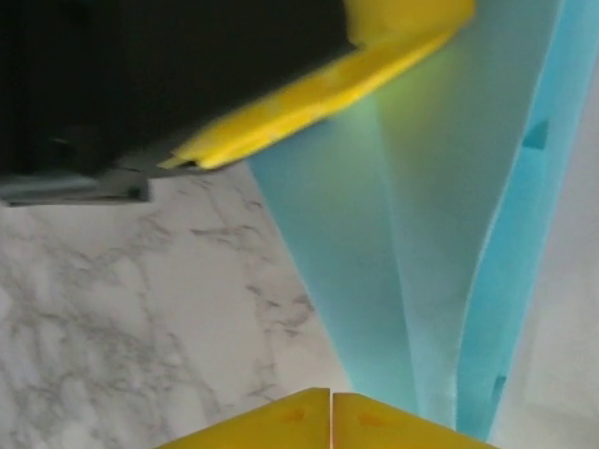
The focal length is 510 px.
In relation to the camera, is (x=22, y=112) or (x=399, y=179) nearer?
(x=22, y=112)

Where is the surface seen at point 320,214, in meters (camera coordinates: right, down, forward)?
(0.006, -0.003, 0.133)

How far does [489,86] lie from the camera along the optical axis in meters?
0.103

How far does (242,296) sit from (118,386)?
0.074 m

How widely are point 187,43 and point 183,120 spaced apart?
0.010 meters

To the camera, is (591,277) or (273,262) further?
(273,262)

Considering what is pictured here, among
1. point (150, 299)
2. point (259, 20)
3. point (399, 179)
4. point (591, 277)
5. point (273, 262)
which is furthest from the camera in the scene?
point (150, 299)

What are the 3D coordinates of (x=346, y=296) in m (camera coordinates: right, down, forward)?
(0.012, 0.018, 0.129)

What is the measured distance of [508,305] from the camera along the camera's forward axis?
104 millimetres

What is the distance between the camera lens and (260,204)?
0.145 m

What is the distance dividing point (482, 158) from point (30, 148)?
0.272ft

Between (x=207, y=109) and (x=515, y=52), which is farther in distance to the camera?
(x=515, y=52)

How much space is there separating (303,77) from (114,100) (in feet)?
0.084

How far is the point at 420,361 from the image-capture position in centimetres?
11.7

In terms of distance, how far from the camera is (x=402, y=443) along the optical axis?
70 mm

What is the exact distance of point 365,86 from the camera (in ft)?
0.355

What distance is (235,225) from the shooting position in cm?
15.1

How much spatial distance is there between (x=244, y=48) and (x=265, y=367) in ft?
0.333

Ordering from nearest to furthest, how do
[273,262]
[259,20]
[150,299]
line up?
[259,20] < [273,262] < [150,299]

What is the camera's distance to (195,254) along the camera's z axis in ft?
0.533

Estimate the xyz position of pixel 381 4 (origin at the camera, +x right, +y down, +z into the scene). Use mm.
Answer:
(12, -31, 71)

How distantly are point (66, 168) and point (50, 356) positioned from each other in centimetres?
17.8

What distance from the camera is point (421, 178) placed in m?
0.114
